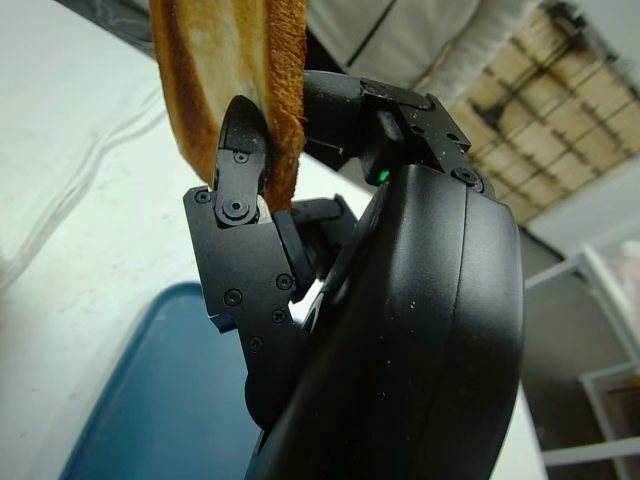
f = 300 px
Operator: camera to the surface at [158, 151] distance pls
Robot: 12.9 inches.
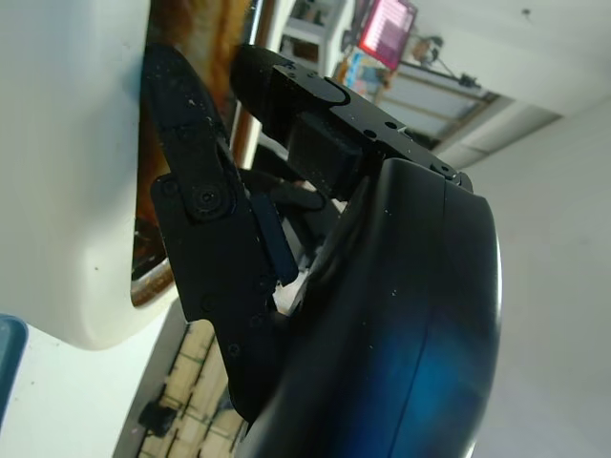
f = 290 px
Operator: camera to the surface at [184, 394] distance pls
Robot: 102.8 inches.
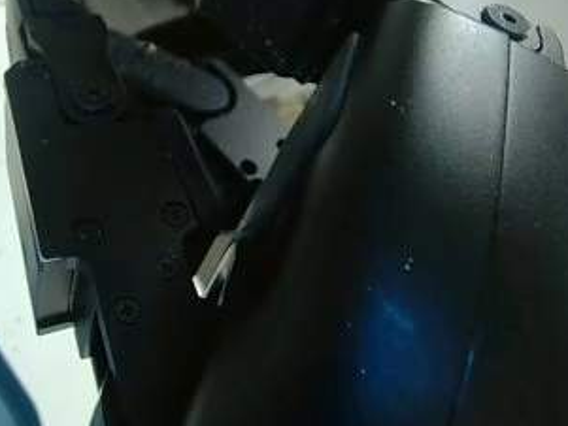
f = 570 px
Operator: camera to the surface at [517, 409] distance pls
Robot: 2.3 inches.
